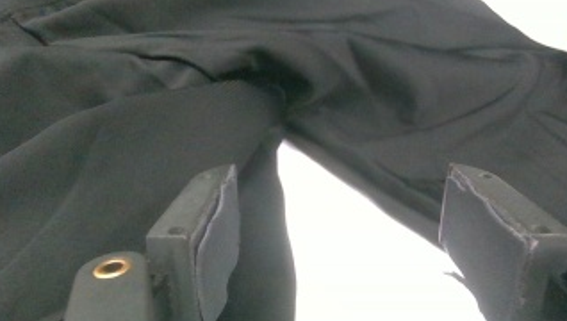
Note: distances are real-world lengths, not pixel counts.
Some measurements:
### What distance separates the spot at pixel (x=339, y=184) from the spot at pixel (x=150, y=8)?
140 millimetres

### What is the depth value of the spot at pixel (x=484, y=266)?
78 millimetres

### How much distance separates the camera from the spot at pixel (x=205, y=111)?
175 millimetres

